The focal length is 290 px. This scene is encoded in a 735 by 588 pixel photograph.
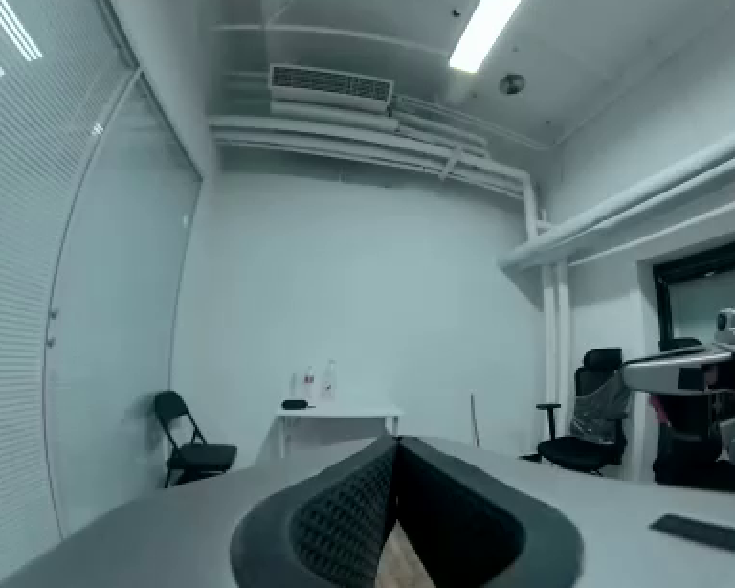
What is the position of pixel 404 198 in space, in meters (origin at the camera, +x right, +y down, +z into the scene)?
(0.358, -0.946, 2.744)

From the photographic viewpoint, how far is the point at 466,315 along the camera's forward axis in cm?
262.1

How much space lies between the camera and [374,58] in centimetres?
204.6

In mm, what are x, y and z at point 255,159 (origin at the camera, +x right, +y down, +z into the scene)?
(-1083, -1272, 2556)

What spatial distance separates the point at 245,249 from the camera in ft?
7.763

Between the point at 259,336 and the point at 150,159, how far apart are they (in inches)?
57.25

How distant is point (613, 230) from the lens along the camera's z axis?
5.450 ft

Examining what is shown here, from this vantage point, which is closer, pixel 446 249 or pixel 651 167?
pixel 651 167

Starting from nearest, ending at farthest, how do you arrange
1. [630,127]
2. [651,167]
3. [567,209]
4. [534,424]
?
[651,167], [630,127], [567,209], [534,424]

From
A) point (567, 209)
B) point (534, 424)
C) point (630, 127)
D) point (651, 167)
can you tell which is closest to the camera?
point (651, 167)

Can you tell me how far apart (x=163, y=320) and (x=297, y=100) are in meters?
1.901

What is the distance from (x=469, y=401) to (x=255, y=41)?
146.90 inches

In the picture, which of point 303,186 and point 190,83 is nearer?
point 190,83

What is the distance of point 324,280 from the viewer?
2.441 meters

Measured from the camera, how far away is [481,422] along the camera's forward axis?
2.455 m

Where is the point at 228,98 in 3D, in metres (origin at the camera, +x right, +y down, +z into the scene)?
(-1.287, -1.758, 2.228)

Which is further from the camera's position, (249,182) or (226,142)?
(249,182)

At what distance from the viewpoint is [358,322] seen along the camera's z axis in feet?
7.953

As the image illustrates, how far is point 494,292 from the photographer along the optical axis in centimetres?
273.3

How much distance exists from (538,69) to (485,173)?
1.069 metres

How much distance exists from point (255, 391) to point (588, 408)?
2661mm

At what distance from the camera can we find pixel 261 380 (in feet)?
7.212

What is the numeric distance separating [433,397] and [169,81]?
302.9 centimetres
